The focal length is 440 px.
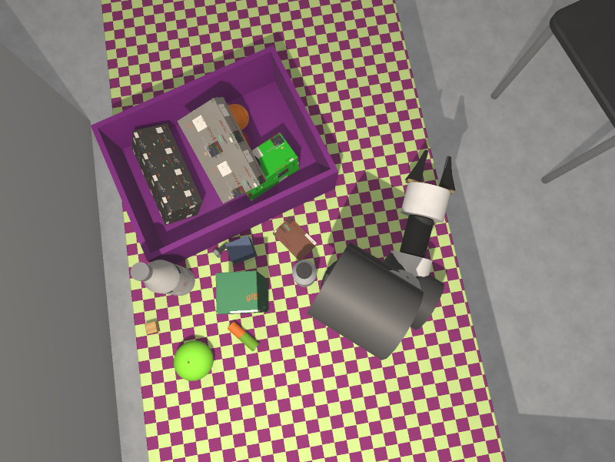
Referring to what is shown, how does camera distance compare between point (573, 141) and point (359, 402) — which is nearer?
point (359, 402)

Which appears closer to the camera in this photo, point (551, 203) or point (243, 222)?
point (243, 222)

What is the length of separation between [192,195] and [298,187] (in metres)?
0.22

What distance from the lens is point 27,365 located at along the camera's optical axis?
3.591 feet

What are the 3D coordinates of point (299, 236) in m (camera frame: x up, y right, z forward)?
(-0.011, -0.017, 0.952)

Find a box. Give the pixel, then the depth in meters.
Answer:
(222,149), 0.816 meters

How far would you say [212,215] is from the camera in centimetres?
95.9

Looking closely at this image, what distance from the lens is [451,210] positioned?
164.6 cm

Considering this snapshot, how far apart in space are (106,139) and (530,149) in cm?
149.5

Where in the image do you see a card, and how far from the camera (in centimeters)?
(294, 239), 95.1 centimeters

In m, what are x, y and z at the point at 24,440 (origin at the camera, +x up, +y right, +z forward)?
(-0.493, -0.667, 1.039)

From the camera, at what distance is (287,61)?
102.9cm

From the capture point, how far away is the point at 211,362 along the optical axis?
862 mm

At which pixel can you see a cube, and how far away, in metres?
(152,327), 0.898 metres

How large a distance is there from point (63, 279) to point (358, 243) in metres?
0.93

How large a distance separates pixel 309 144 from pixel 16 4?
165.2 centimetres

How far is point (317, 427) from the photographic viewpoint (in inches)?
34.72

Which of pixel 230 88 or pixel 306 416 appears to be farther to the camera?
pixel 230 88

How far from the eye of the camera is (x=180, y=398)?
89.3 cm

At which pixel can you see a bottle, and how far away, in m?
(164, 277), 0.771 m

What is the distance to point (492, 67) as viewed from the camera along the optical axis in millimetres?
1751
